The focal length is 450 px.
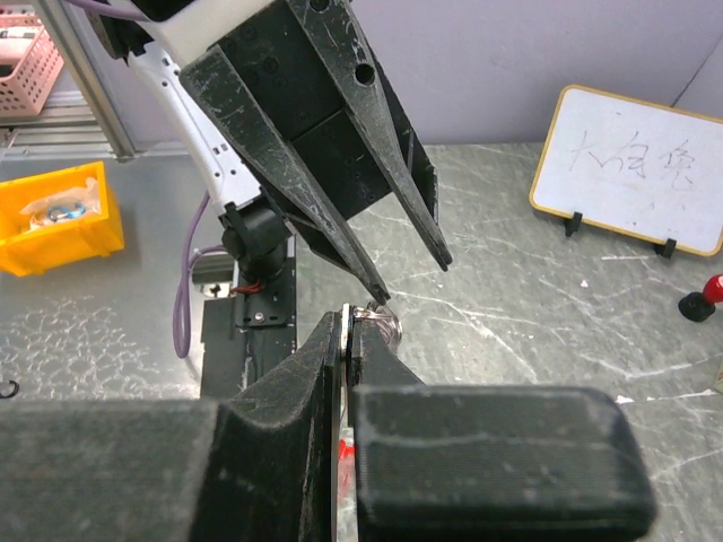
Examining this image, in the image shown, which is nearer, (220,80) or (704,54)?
(220,80)

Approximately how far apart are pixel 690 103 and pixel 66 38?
1.043 m

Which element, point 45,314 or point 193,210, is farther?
point 193,210

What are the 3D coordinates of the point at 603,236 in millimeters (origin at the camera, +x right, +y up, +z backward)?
(385, 52, -726)

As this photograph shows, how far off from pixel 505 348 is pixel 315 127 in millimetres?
482

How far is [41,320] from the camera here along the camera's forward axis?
594 millimetres

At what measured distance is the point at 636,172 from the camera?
70.2 cm

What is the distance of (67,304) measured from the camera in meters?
0.610

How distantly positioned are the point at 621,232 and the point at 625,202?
4.7cm

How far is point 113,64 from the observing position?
26.67 inches

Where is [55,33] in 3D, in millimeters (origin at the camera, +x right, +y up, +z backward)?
(-439, 328, -614)

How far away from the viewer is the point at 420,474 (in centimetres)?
3.3

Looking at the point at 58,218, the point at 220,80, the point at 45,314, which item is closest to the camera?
the point at 220,80

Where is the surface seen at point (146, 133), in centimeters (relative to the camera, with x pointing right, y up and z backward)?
(-39.7, 23.8, -78.2)

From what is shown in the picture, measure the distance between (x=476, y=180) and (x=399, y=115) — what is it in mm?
611

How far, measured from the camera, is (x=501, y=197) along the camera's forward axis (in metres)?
0.768

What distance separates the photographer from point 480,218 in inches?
28.99

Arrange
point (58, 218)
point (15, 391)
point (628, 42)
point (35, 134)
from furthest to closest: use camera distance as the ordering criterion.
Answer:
point (35, 134) > point (628, 42) > point (58, 218) > point (15, 391)

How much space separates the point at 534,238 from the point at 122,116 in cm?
71.7

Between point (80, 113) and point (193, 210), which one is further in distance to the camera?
point (80, 113)

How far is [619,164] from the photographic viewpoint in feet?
2.316

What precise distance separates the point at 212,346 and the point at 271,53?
468mm

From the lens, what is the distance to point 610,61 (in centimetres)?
75.9
